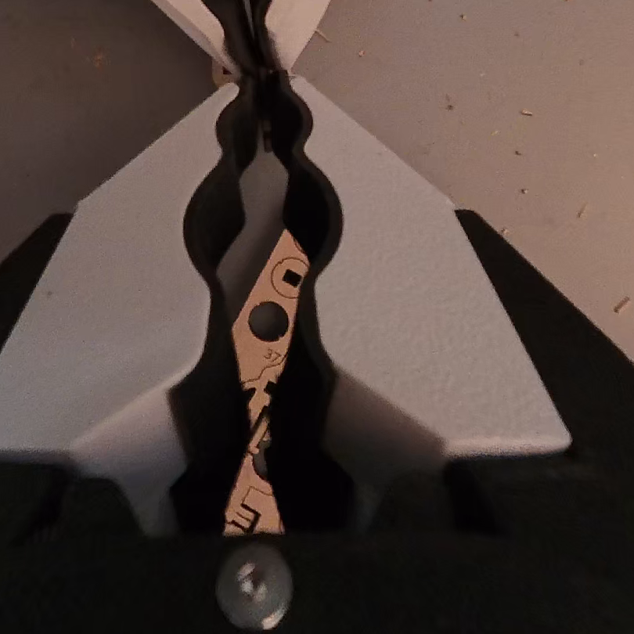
delta depth the point at (112, 57) vs the point at (150, 448) in millimetres? About 78mm
The point at (6, 192) and the point at (187, 540): distance in millimetres? About 136mm
Find the depth of the point at (131, 263). Report lengths in millimetres. About 86mm
What is the depth value of the point at (458, 8) in millimetres? About 146mm
